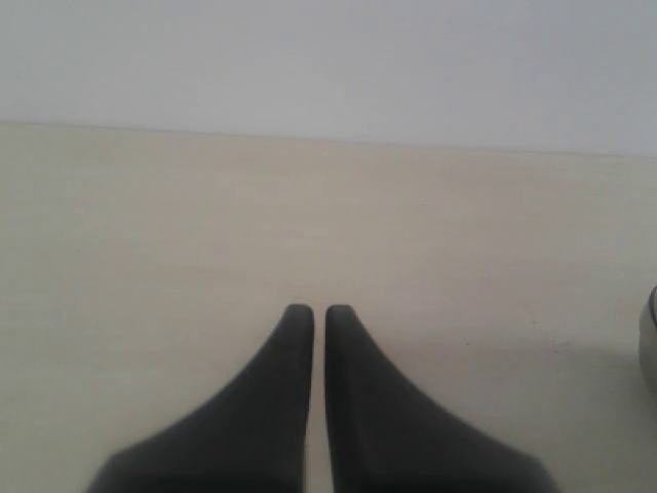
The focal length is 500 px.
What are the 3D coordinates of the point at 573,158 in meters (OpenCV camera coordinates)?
(0.335, -0.088, 0.692)

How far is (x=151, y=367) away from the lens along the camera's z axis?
34.3 cm

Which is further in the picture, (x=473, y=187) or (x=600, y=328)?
(x=473, y=187)

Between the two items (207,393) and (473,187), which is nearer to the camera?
(207,393)

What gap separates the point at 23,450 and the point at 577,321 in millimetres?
394

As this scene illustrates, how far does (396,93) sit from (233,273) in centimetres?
34.3

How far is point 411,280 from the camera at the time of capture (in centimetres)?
43.9

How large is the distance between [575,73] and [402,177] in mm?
252

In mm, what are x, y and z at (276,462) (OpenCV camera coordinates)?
(-5, 25, 54)

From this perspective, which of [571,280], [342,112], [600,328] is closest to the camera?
[600,328]

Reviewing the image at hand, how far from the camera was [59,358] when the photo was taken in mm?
346

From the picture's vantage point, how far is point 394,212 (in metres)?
0.538

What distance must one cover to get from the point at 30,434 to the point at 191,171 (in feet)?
1.133

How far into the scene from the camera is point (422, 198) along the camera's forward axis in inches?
22.28

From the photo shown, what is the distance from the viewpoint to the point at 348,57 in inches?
24.37

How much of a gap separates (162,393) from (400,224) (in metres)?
0.284

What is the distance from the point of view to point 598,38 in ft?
1.985

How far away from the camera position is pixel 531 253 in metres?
0.488

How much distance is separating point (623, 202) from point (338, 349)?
606 millimetres

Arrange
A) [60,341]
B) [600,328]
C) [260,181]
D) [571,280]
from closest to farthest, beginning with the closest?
[60,341] < [600,328] < [571,280] < [260,181]

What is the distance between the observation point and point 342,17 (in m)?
0.592

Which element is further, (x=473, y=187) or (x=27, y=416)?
(x=473, y=187)

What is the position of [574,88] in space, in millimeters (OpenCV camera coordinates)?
(312, -170, 642)
